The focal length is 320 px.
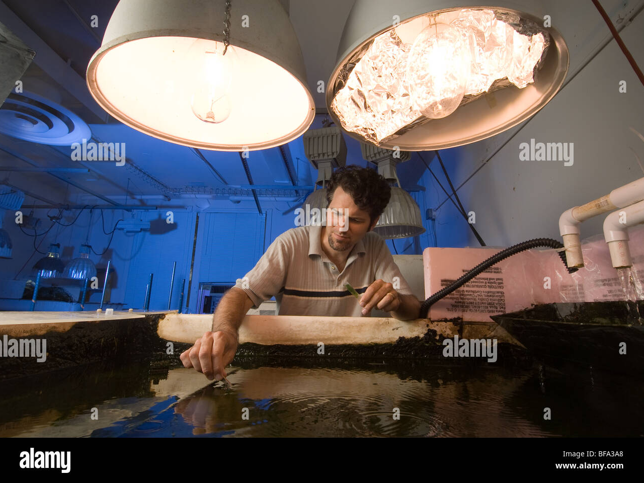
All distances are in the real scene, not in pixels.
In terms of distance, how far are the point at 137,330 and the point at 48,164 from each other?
576 centimetres

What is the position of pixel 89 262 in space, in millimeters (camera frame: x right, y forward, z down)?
(-4324, 5948, 390)

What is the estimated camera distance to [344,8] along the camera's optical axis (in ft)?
7.66

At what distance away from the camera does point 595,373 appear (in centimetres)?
91

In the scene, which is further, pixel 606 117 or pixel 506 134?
pixel 506 134

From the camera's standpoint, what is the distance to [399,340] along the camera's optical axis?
4.04 ft

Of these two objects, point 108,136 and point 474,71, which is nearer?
point 474,71

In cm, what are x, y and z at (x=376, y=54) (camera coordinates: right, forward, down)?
(15, 89, -52)

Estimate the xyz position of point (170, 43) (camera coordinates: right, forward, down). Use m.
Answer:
(-0.37, 0.78, -0.48)

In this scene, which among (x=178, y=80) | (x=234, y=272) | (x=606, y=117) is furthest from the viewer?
(x=234, y=272)

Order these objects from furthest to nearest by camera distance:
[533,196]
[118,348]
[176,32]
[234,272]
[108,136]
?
1. [234,272]
2. [108,136]
3. [533,196]
4. [118,348]
5. [176,32]

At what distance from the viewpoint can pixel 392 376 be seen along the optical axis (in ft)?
3.18

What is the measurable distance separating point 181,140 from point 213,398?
0.66 metres

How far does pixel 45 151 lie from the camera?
15.7 ft

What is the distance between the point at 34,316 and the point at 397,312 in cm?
132

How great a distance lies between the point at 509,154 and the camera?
214cm

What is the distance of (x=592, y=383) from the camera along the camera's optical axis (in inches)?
35.3

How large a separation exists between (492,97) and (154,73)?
2.97 ft

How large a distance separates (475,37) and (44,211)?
8356 mm

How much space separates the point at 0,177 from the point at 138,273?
2717 mm

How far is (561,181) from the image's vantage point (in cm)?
161

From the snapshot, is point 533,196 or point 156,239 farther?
point 156,239
